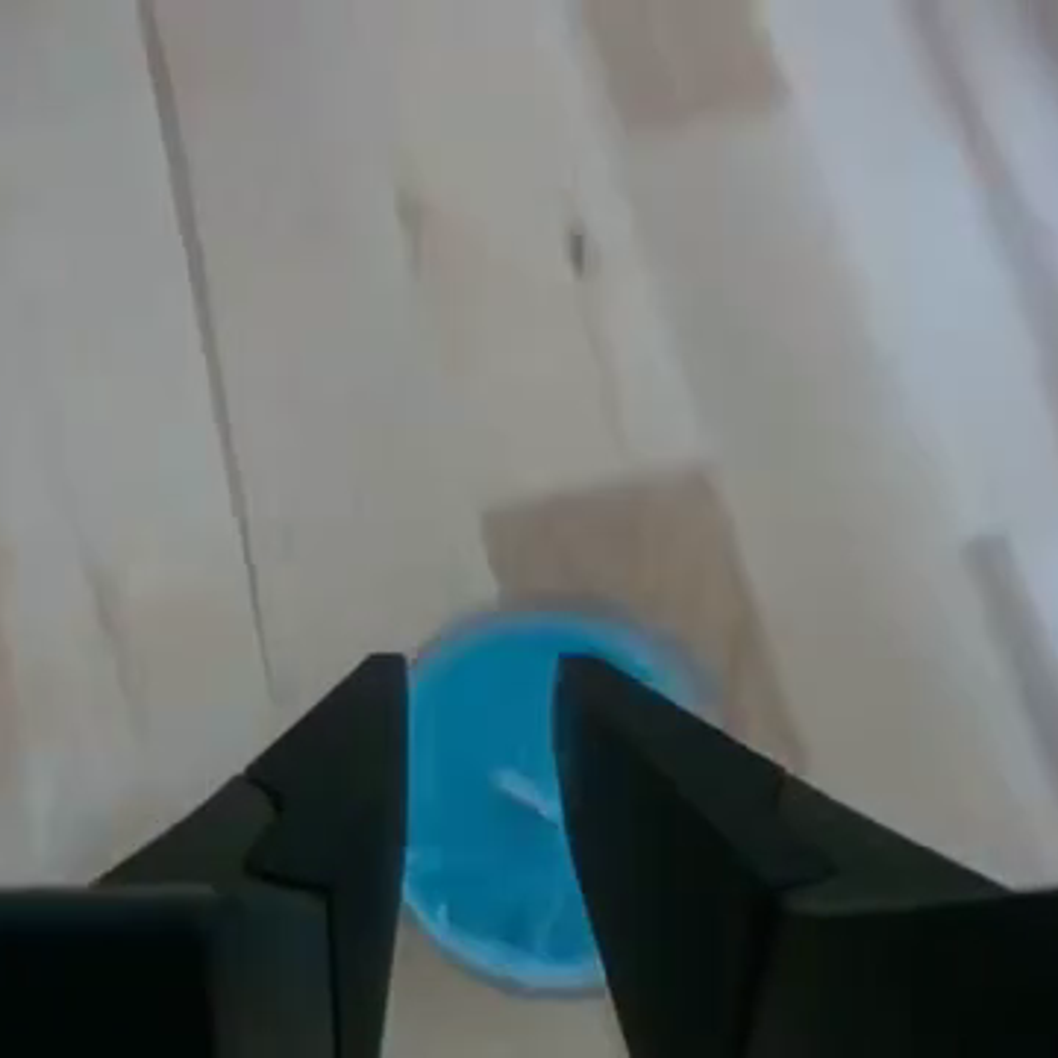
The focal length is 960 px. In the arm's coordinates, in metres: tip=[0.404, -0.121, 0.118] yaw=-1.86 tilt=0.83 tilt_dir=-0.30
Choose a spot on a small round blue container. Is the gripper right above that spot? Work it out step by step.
Small round blue container: pixel (504, 794)
Spot straight below the gripper: (471, 768)
Offset right in the image ~ 0.005 m
Offset up in the image ~ -0.004 m
Image right, in the arm's axes = (cos(yaw), sin(yaw)) = (cos(-1.86), sin(-1.86)) = (-0.285, -0.958)
Image up, in the arm's axes = (-sin(yaw), cos(yaw)) = (0.958, -0.285)
Move = offset right * image right + offset up * image up = 0.005 * (-0.285, -0.958) + (-0.004) * (0.958, -0.285) = (-0.005, -0.004) m
New position = tip + move = (0.404, -0.121) + (-0.005, -0.004) = (0.399, -0.125) m
Length of the move = sqrt((-0.005)**2 + (-0.004)**2) = 0.006 m
Lined up (within 0.02 m)? 0.006 < 0.02, so yes
